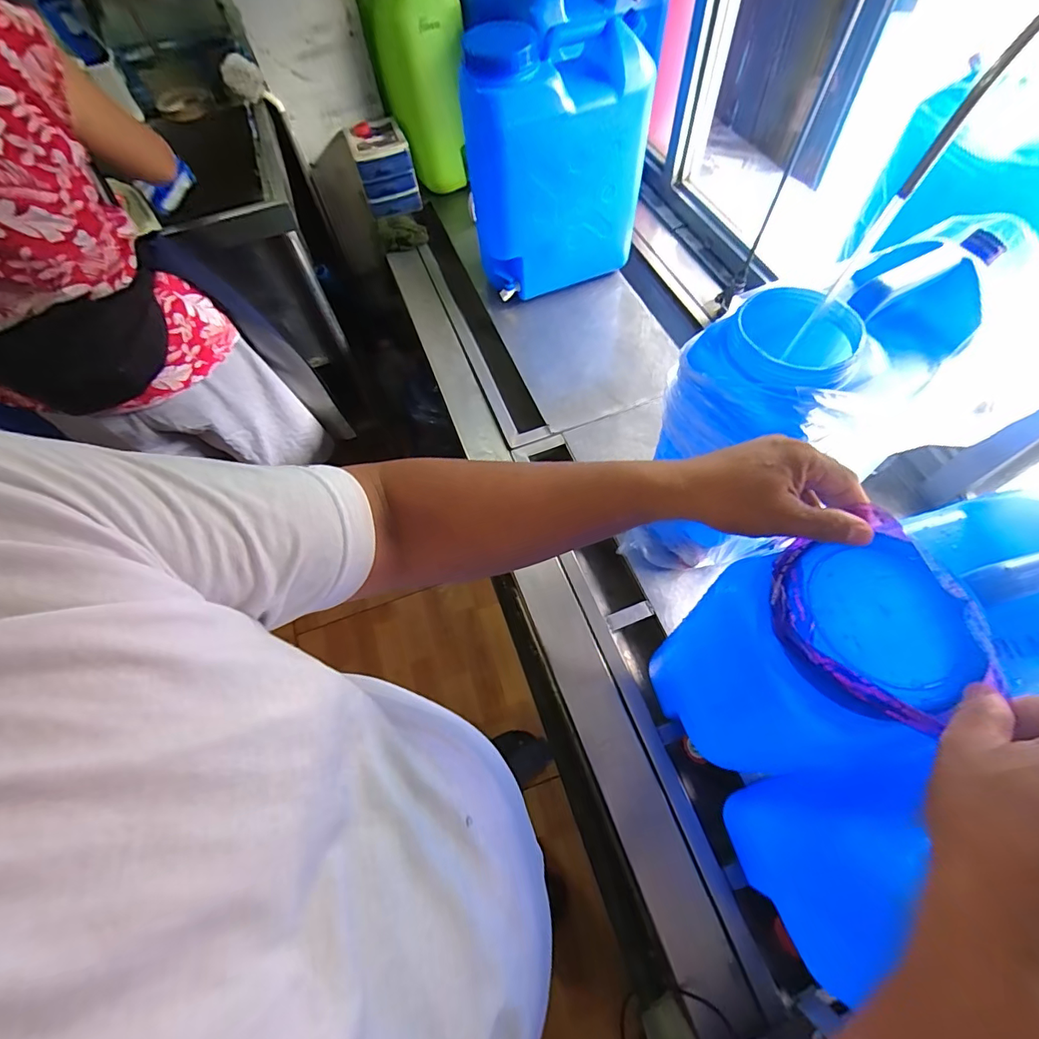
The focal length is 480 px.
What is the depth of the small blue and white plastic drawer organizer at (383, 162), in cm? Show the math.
Endpoints: (370, 121), (401, 214)
True size ~ 25.6 cm
Size in the image = sqrt((401 - 370)**2 + (214 - 121)**2) = 98 px
Distance = focal length * true size / size in the image = 480 * 25.6 / 98 = 125.4 cm
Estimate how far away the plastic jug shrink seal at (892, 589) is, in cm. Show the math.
Endpoints: (779, 553), (946, 724)
True size ~ 15.1 cm
Size in the image = sqrt((946 - 779)**2 + (724 - 553)**2) = 239 px
Distance = focal length * true size / size in the image = 480 * 15.1 / 239 = 30.3 cm
